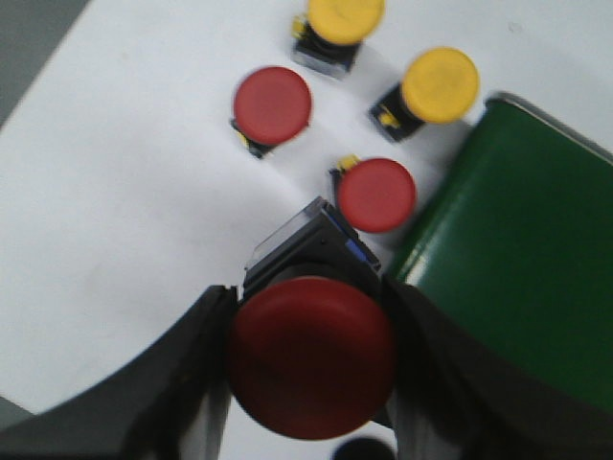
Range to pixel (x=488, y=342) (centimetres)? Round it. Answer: 24cm
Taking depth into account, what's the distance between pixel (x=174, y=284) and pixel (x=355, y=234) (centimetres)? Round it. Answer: 17cm
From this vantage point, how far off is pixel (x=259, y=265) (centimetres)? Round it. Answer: 15cm
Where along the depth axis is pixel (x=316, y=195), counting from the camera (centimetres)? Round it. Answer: 30cm
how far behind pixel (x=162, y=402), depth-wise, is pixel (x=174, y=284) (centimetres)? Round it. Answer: 23cm
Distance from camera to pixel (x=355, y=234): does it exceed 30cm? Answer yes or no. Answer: No
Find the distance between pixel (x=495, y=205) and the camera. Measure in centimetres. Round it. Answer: 24cm
